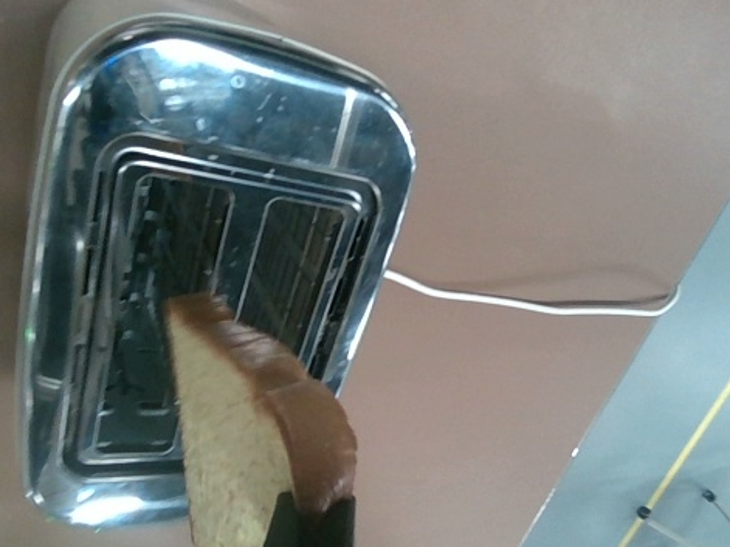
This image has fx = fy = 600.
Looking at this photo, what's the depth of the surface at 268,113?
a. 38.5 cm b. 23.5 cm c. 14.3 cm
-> b. 23.5 cm
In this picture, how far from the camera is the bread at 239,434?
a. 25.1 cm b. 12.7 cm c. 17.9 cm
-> c. 17.9 cm
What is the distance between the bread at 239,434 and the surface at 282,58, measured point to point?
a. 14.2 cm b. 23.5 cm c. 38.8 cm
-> a. 14.2 cm
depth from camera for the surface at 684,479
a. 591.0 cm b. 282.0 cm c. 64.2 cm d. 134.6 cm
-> b. 282.0 cm
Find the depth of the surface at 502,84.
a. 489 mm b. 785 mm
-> a. 489 mm
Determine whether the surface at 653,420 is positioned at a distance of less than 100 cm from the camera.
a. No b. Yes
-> a. No
